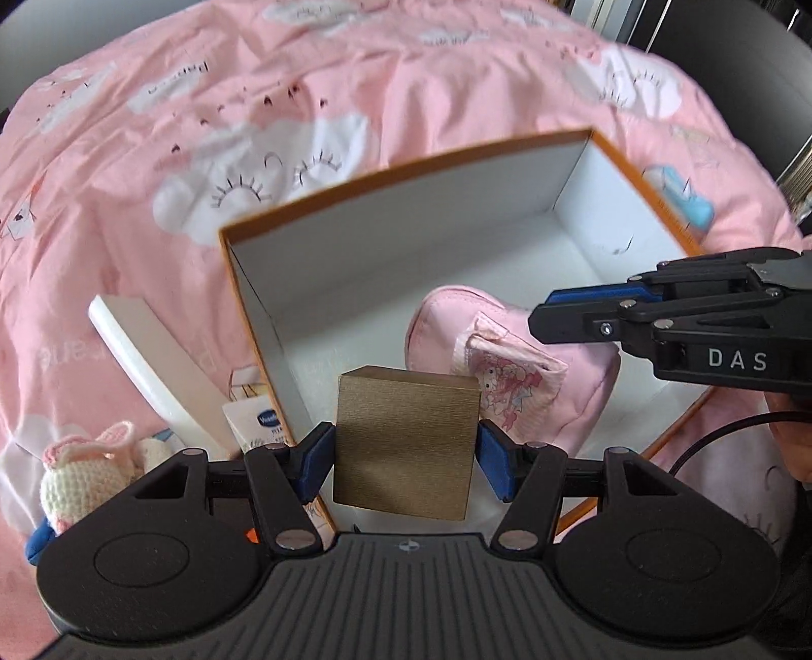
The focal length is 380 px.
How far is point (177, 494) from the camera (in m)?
0.08
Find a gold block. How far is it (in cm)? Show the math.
Position in the image: (404, 427)
Opposite edges: (336, 434), (474, 450)
Size in pixels = √((474 − 336)² + (450 − 434)²) = 139 px
Real size ≈ 5.4 cm
Distance from the camera = focal length × real size ÷ size in pixels = 380 × 5.4 ÷ 139 = 14.8 cm
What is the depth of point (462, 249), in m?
0.33
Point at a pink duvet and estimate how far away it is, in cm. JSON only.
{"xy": [221, 110], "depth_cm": 33.2}
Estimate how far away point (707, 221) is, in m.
0.26
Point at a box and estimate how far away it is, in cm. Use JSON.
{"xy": [334, 271], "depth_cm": 28.1}
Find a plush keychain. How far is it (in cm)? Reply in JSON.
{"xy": [94, 475], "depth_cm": 13.5}
